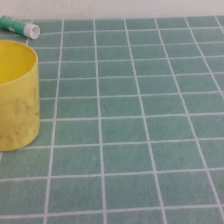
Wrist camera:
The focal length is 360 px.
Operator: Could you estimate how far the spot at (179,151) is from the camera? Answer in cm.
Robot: 36.0 cm
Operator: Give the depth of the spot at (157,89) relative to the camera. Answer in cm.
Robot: 44.4 cm
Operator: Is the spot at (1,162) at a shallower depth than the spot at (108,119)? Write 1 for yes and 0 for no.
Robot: 1
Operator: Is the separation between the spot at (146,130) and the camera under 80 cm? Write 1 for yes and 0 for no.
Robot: 1
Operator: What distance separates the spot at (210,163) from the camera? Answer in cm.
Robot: 34.8 cm
